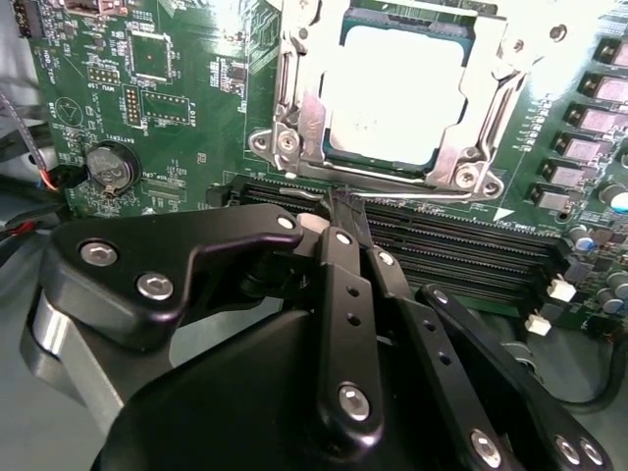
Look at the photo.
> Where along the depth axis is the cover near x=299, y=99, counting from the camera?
5.5 inches
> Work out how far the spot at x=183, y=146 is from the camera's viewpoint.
6.5 inches
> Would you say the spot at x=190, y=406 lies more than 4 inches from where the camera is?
no
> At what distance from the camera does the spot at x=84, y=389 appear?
2.7 inches
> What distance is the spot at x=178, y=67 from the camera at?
5.8 inches
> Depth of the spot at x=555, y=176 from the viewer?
5.5 inches
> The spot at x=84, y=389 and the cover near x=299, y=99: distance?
4.4 inches
